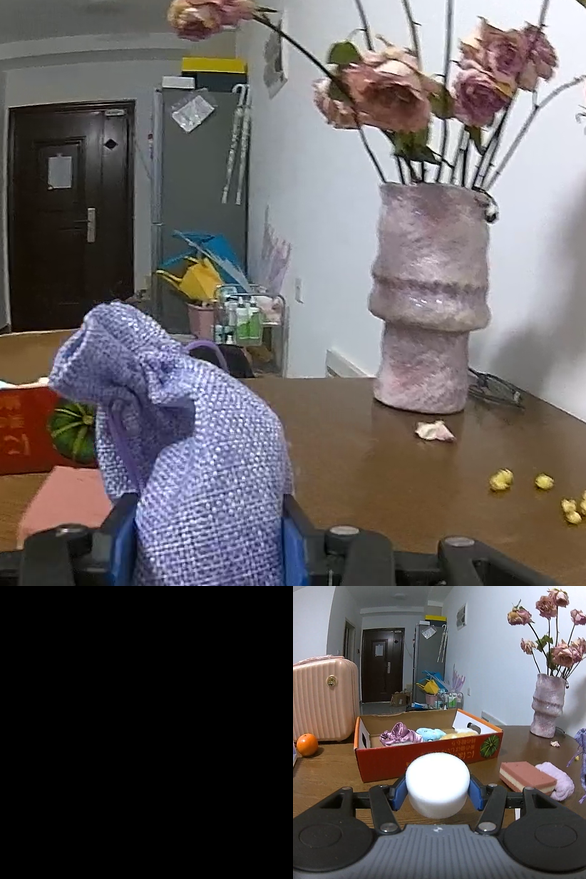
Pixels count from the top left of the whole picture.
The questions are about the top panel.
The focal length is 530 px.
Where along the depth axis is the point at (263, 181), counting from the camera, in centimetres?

262.3cm

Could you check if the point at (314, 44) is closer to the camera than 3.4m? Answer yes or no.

yes

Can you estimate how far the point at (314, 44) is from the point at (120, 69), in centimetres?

328.8cm

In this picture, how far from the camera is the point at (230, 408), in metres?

0.129m

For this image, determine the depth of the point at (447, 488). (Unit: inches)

14.7in

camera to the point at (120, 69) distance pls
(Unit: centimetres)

434.8cm

